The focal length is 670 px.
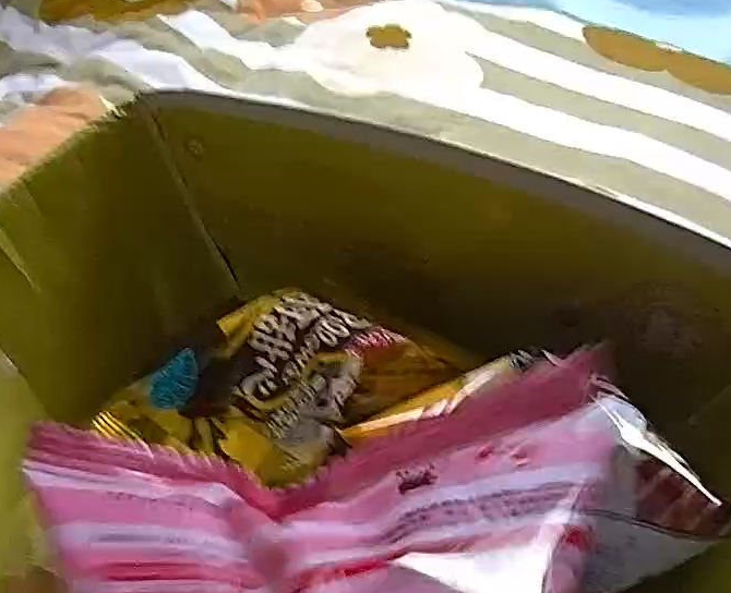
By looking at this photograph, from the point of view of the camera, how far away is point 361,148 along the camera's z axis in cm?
24.9

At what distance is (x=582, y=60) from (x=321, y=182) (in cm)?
78.2

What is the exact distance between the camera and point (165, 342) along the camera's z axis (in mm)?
339

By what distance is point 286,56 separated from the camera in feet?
3.070

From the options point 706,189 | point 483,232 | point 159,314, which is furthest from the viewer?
point 706,189

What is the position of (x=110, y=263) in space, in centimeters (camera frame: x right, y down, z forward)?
(-11.9, -1.9, 30.2)

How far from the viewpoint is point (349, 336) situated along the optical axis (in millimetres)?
220

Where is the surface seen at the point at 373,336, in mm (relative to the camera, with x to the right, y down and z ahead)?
(3, 13, 220)

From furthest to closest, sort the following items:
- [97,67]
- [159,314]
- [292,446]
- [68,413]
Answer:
[97,67]
[159,314]
[68,413]
[292,446]

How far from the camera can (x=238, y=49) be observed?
957mm

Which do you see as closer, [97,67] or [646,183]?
[646,183]

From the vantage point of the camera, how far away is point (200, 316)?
345 mm

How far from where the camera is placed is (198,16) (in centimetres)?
98.2

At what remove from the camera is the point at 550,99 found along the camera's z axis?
843mm

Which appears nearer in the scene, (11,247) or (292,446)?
(292,446)

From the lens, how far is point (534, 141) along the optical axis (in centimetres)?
78.2

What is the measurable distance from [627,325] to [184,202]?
21.1cm

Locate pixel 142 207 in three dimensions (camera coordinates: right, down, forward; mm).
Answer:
(-105, -46, 309)

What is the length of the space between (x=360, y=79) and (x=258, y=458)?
29.84 inches

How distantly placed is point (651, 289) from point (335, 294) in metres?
0.146

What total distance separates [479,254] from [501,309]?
0.085ft

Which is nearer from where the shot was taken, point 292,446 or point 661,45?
point 292,446

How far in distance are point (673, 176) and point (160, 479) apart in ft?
2.525
